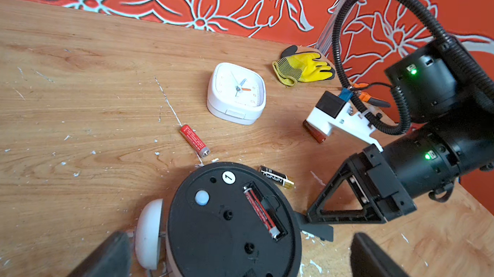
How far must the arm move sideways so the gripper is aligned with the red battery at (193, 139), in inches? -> left by 2.7 in
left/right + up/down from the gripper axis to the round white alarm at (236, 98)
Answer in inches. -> left by 0.6 in, then down by 2.6 in
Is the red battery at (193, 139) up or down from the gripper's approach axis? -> down
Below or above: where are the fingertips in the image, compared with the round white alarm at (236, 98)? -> below
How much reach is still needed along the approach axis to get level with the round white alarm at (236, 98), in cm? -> 28.1 cm
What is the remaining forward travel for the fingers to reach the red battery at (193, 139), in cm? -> 19.5 cm
